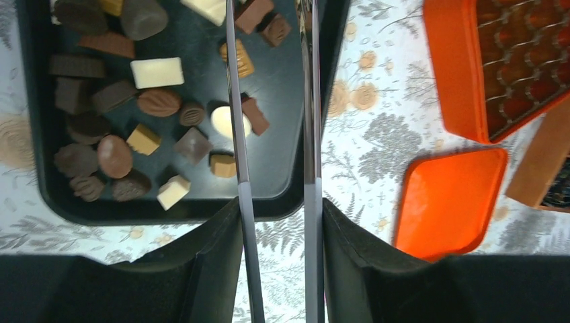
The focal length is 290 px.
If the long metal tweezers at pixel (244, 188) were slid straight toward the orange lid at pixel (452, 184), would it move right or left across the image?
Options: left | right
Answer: right
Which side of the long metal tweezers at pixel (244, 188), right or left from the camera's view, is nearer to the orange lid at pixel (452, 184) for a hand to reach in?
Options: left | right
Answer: right
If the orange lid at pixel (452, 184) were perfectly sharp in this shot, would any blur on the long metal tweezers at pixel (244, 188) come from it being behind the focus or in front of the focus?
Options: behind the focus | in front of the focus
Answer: in front of the focus
